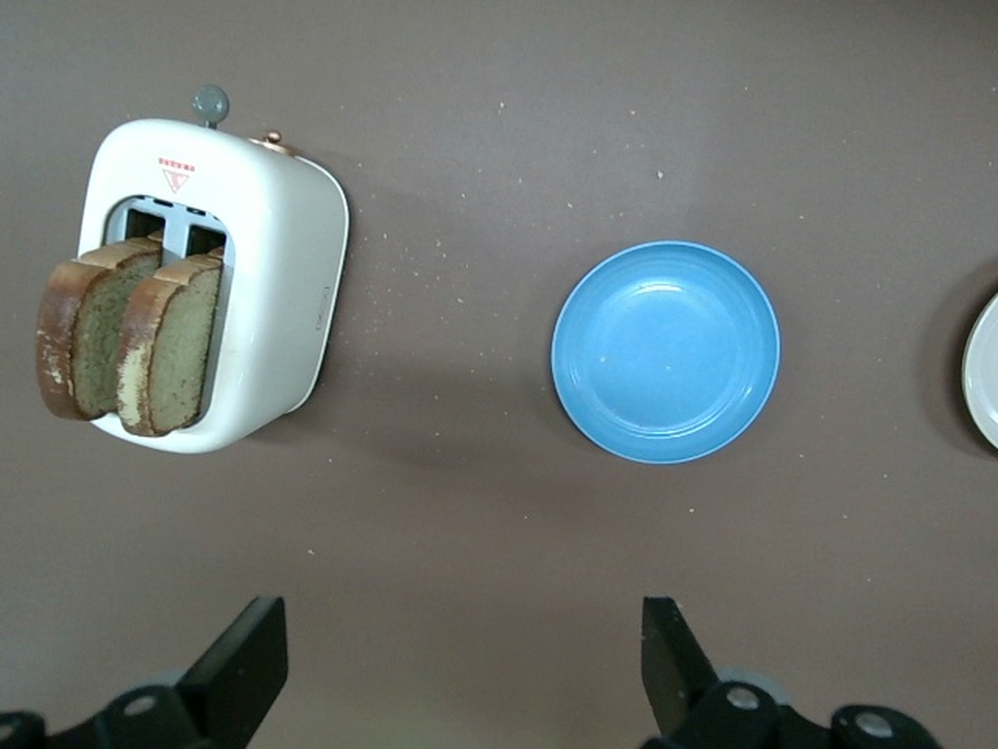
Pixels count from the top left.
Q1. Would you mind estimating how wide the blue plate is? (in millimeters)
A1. About 196 mm

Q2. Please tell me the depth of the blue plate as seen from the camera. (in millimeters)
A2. About 541 mm

